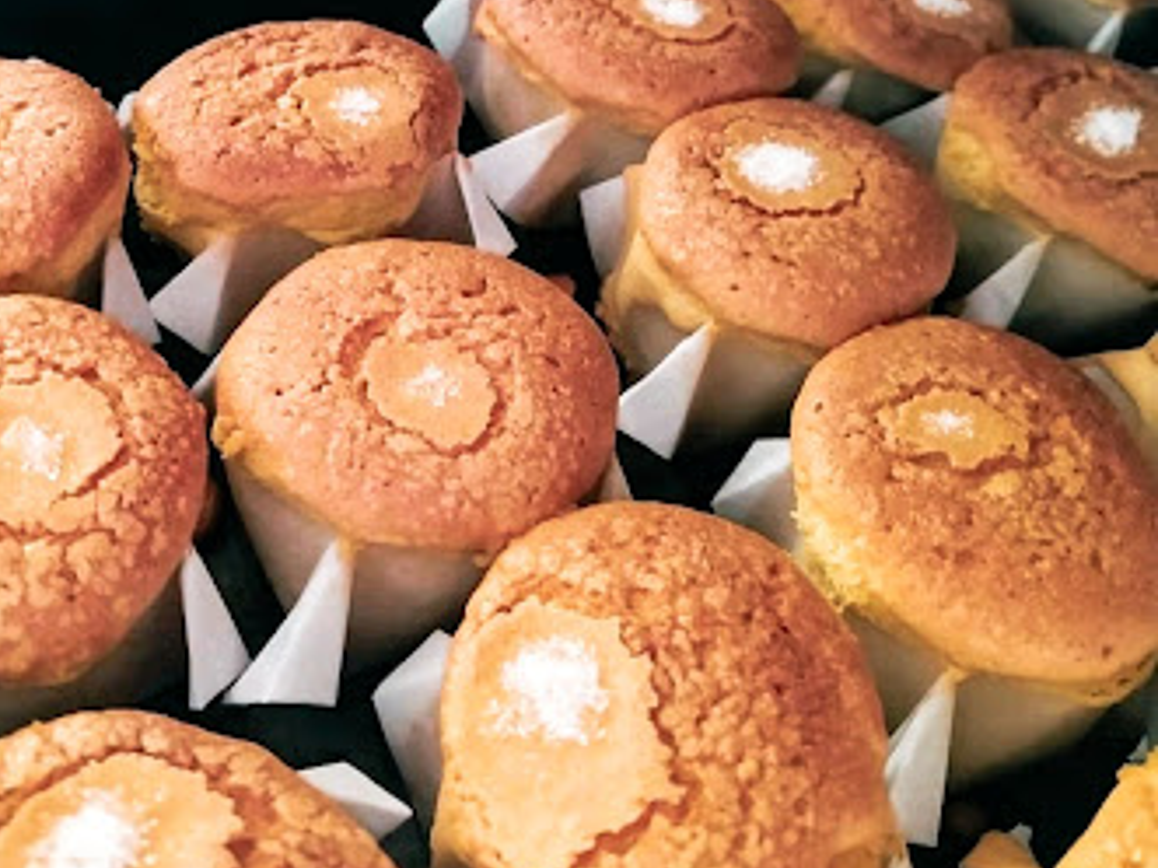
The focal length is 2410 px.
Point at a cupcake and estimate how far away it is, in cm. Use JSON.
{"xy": [977, 537], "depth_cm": 35.9}
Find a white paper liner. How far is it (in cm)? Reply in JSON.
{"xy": [914, 670], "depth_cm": 35.8}
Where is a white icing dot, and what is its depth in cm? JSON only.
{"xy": [82, 866], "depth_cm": 30.2}
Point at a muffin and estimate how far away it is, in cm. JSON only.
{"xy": [624, 757], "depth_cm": 32.3}
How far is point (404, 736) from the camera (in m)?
0.356
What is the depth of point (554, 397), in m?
0.374
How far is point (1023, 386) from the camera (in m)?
0.385
